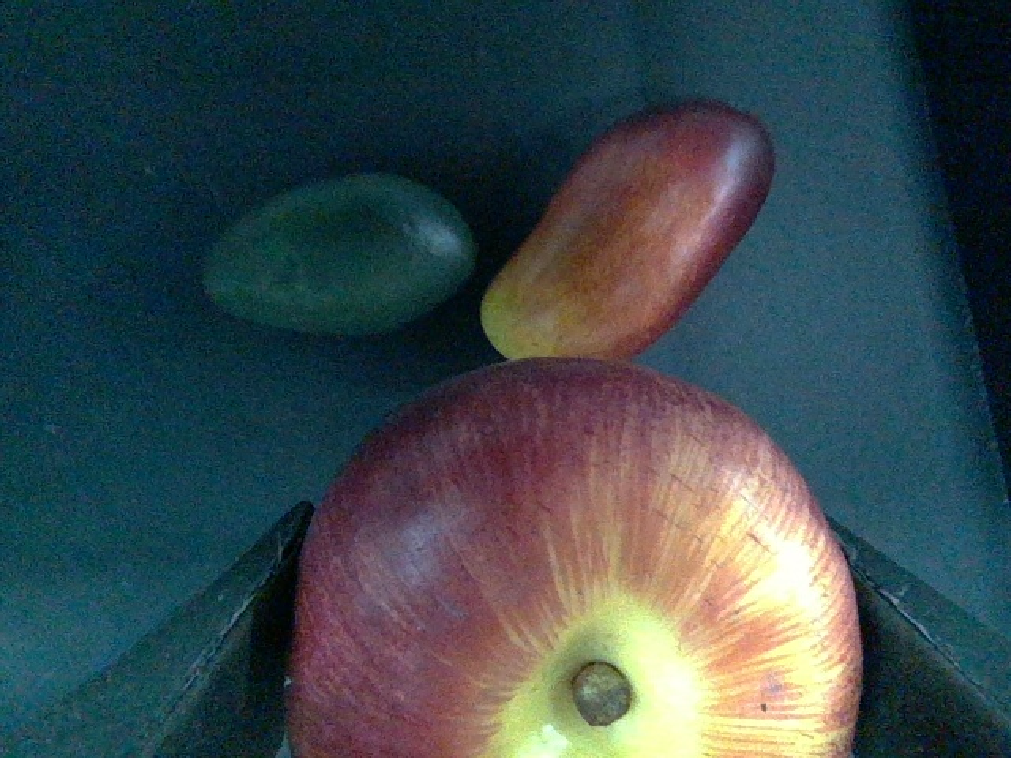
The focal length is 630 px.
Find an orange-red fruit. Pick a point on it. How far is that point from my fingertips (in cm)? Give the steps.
Where the fingertips would meet: pixel (555, 527), depth ~ 10.0 cm
Orange-red fruit: pixel (632, 237), depth ~ 20.7 cm
Forward = object depth - fingertip depth = 20.7 - 10.0 = 10.7 cm
Right of the fingertips ~ 3.4 cm
Down from the fingertips ~ -7.1 cm
Straight-line distance = sqrt(forward**2 + right**2 + down**2) = sqrt(10.7**2 + 3.4**2 + (-7.1)**2) = 13.3 cm
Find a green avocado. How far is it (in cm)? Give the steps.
Pixel: (340, 255)
Edge pixels: (209, 254), (476, 254)
Span in the image = 476 - 209 = 267 px
Actual span ~ 9.7 cm
Depth = focal length * actual span / span in the image = 630 * 9.7 / 267 = 22.9 cm
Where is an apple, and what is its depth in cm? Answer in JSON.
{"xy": [553, 458], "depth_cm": 6.6}
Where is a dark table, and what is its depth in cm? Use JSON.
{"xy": [128, 476], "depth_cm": 24.5}
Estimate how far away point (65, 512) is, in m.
0.243
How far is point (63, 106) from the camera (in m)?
0.269
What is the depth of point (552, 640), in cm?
6.4
